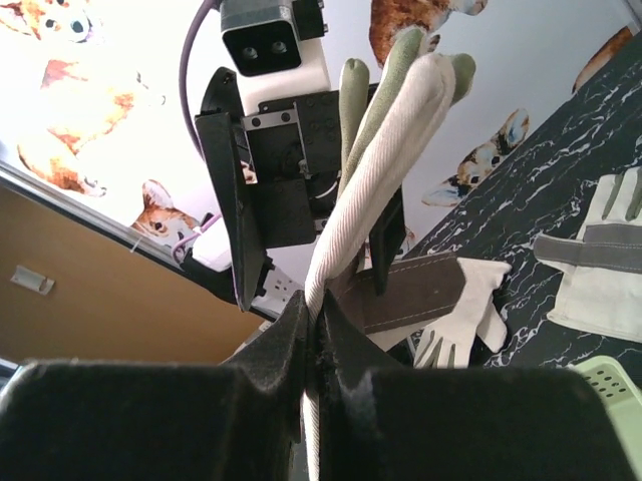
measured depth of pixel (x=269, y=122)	26.3 cm
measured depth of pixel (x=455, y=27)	75.3 cm
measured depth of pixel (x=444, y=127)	86.2 cm
